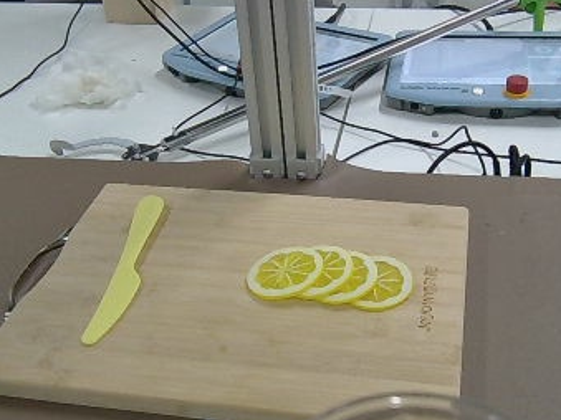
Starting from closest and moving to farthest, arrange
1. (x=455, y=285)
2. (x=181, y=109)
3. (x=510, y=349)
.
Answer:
(x=510, y=349) < (x=455, y=285) < (x=181, y=109)

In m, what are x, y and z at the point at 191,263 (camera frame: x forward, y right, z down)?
(0.611, -0.070, 0.042)

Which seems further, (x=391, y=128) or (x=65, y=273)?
(x=391, y=128)

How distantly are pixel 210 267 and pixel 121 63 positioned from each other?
697 mm

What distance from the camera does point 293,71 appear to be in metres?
0.654

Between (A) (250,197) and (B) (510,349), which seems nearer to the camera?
(B) (510,349)

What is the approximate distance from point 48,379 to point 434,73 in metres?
0.717

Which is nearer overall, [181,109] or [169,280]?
[169,280]

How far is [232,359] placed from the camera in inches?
20.57

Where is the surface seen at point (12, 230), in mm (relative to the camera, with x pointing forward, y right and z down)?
(697, -235, 18)

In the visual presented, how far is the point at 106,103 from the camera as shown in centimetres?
111.4

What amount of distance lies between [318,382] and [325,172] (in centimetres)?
26.3

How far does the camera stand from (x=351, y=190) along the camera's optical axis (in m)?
0.688

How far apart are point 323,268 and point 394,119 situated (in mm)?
492

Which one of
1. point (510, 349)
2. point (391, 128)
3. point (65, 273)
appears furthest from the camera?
point (391, 128)

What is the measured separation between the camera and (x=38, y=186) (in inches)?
29.70

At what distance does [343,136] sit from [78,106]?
389 mm

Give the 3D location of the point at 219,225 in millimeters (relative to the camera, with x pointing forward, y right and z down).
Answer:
(649, -51, 13)

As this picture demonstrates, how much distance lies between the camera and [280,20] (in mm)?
629

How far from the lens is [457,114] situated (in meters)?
1.007

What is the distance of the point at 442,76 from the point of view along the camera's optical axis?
3.437 ft

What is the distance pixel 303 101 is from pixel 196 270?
0.584 ft

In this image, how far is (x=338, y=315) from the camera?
1.799 ft
